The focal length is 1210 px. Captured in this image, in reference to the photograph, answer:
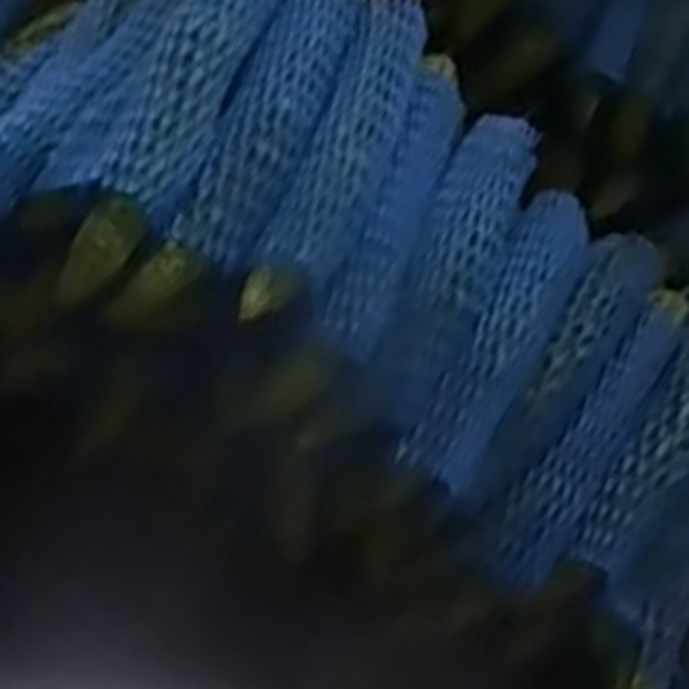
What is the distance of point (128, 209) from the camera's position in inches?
26.42

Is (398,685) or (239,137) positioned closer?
(239,137)

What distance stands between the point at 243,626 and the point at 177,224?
1.006 ft

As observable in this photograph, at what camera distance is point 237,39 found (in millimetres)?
740

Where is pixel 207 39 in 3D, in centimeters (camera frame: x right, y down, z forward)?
(-8.3, -18.4, 72.6)

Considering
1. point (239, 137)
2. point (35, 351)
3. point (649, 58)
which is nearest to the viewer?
point (239, 137)

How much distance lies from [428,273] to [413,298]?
0.80 inches

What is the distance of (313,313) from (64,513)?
26.3 cm

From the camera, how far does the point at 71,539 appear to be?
0.839m

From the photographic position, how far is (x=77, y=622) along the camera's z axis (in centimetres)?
83.3

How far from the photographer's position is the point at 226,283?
2.282ft

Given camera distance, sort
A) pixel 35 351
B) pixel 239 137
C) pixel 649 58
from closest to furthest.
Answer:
pixel 239 137, pixel 35 351, pixel 649 58

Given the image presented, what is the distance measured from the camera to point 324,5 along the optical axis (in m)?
0.786

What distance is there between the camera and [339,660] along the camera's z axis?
0.827 meters

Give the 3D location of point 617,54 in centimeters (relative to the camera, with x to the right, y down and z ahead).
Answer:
(19.7, -21.2, 91.0)

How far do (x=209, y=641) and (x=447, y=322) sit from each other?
0.940 feet

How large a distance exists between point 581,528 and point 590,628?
0.083m

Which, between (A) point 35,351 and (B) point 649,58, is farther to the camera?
(B) point 649,58

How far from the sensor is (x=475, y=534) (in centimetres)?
76.7

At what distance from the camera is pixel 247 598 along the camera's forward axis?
84.0cm

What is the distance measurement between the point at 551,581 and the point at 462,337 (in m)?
0.160

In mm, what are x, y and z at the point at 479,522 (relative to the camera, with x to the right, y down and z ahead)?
(83, 111, 767)
